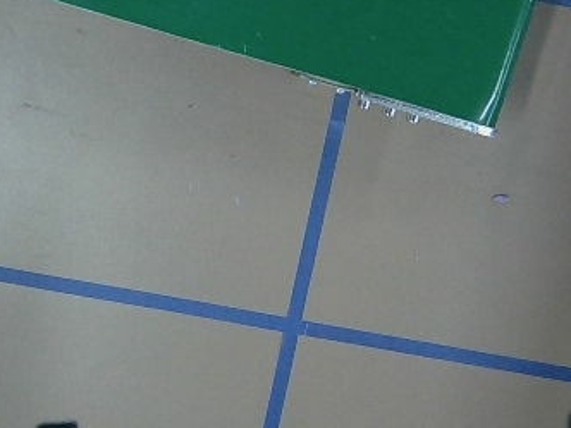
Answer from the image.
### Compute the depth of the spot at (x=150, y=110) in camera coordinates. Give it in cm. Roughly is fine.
49 centimetres.

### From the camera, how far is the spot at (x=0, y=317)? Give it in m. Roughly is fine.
0.52 metres.

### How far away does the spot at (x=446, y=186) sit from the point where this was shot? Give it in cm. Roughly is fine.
51 centimetres.

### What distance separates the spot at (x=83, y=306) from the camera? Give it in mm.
517 millimetres.

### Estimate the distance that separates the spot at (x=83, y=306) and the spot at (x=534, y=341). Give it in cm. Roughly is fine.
29 centimetres.

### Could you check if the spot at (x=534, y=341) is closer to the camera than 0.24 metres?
No.

